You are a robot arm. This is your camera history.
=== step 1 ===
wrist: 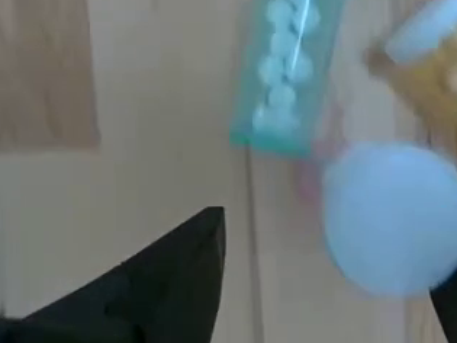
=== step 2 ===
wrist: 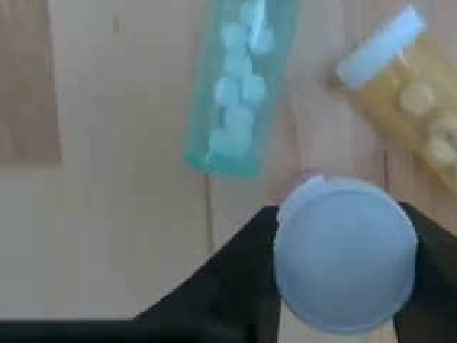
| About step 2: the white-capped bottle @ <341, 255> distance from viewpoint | 0.081 m |
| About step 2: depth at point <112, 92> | 0.144 m |
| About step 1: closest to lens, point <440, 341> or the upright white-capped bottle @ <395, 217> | the upright white-capped bottle @ <395, 217> |
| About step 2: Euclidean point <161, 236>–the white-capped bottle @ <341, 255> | 0.078 m |
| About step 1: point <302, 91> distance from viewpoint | 0.128 m |
